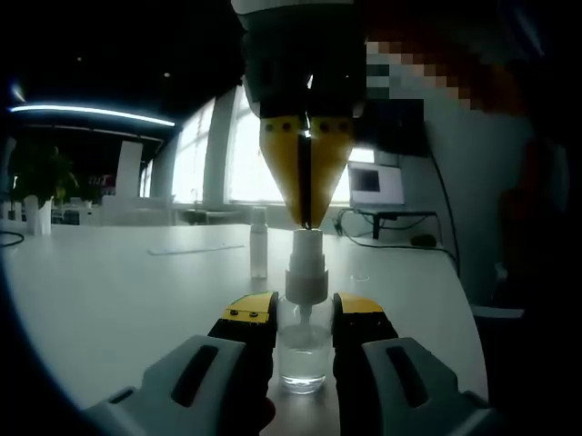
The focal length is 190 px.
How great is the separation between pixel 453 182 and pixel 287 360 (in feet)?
3.839

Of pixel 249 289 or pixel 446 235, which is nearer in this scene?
pixel 249 289

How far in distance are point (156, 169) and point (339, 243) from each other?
5559mm

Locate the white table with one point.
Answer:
(109,282)

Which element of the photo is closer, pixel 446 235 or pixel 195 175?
pixel 446 235

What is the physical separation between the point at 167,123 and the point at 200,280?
447.4 centimetres

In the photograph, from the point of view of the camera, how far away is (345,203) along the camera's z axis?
136.1 centimetres

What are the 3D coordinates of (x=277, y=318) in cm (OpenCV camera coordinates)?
(-1.0, 5.7, 9.0)

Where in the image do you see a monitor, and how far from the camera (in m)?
(376,181), 0.958 m

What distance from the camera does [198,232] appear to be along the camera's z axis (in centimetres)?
76.5

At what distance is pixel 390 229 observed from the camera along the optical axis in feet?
3.397

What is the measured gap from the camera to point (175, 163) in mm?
3749

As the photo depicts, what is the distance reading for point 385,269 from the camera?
13.85 inches

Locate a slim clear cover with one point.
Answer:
(259, 242)

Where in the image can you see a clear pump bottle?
(303, 355)

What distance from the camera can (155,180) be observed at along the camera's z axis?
4.277 metres

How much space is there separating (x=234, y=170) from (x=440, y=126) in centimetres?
212.5

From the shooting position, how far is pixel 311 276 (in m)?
0.088

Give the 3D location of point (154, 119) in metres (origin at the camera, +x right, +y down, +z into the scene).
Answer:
(-2.977, -1.884, 2.879)

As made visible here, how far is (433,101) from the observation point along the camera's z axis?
85.5 cm
